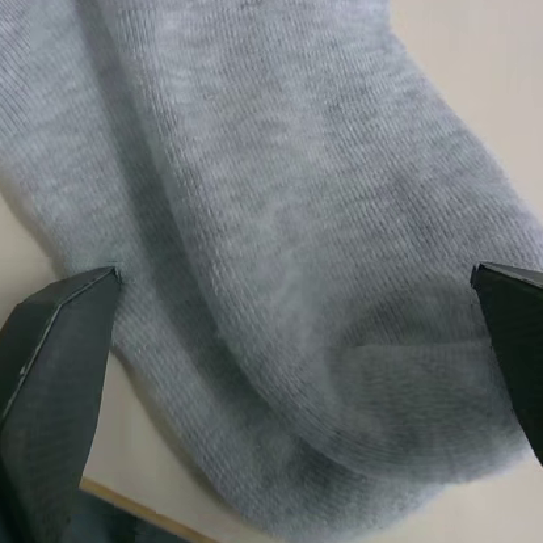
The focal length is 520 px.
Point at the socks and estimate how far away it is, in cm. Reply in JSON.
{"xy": [253, 188], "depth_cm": 9.7}
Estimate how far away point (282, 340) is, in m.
0.091
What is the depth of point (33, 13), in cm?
9.7
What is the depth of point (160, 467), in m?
0.101
